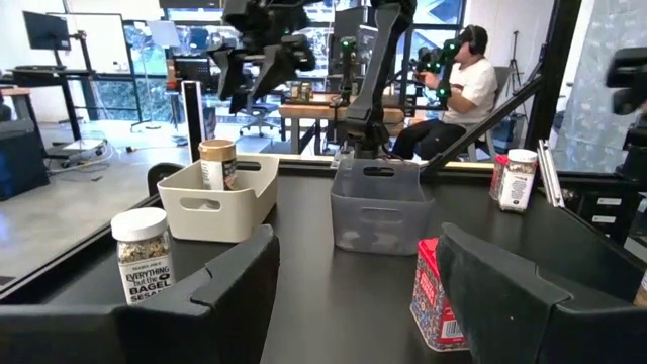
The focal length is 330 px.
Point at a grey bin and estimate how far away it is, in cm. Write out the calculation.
Location: (382, 208)
Edge pixels: (332, 204), (432, 209)
Apparent size = √((432 − 332)² + (209 − 204)²) = 100 px
Physical size ≈ 13.9 cm
Depth = focal length × physical size / apparent size = 330 × 13.9 / 100 = 45.9 cm
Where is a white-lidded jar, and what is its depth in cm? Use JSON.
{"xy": [140, 225], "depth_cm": 32.8}
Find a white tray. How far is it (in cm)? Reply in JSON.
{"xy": [212, 215], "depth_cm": 48.7}
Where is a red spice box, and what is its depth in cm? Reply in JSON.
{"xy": [432, 312], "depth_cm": 32.2}
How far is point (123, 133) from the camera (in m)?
3.983
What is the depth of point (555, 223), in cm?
59.5
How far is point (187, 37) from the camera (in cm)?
364.3
